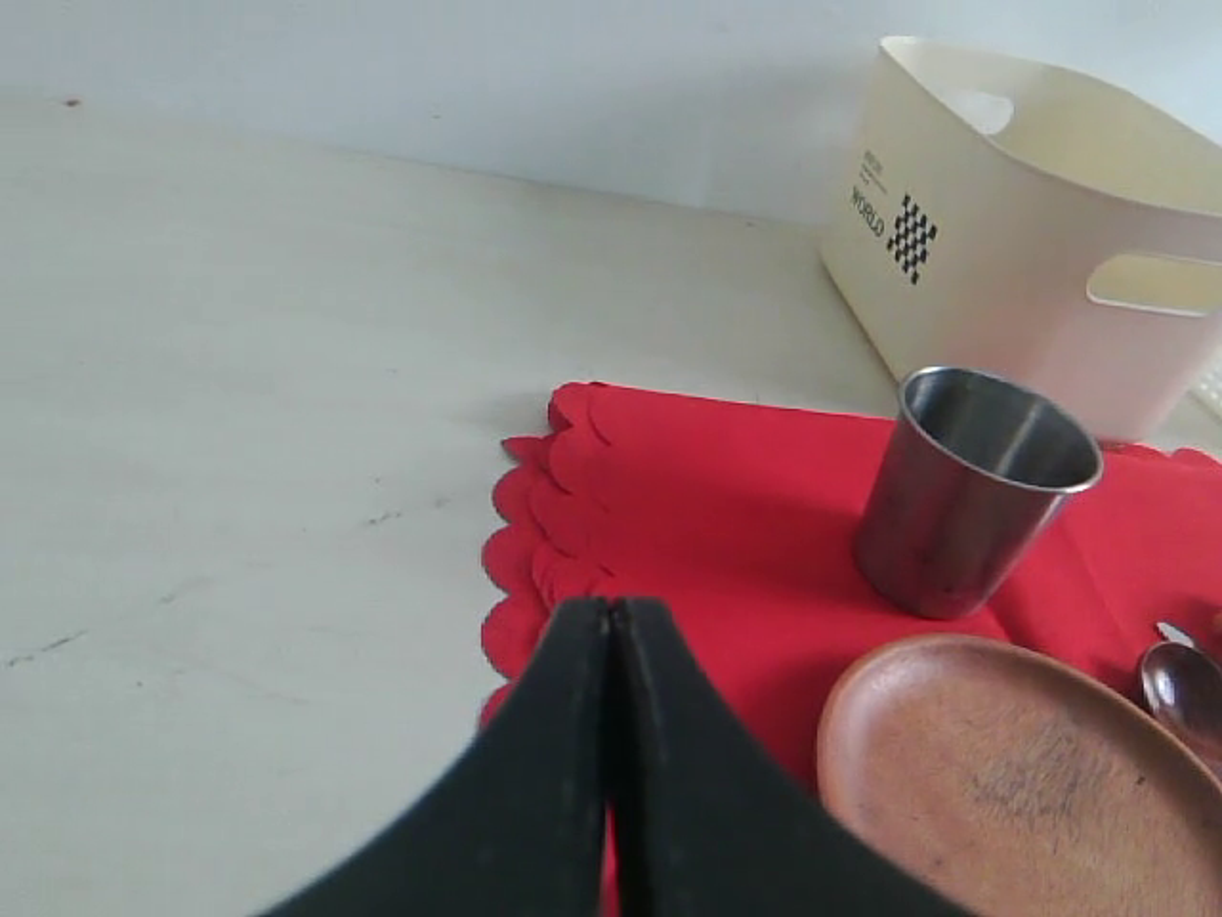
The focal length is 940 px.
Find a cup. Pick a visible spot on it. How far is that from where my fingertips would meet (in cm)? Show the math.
Where the fingertips would meet: pixel (620, 666), depth ≈ 12.0 cm
Cup: pixel (970, 488), depth ≈ 33.0 cm
Ahead = object depth - fingertip depth = 33.0 - 12.0 = 21.0 cm
Right of the fingertips ≈ 12.5 cm
Down from the fingertips ≈ -0.7 cm
Straight-line distance = √(ahead² + right² + down²) = √(21.0² + 12.5² + (-0.7)²) = 24.4 cm
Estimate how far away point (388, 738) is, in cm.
28.3
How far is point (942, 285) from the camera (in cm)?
48.9
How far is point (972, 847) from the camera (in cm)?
28.5
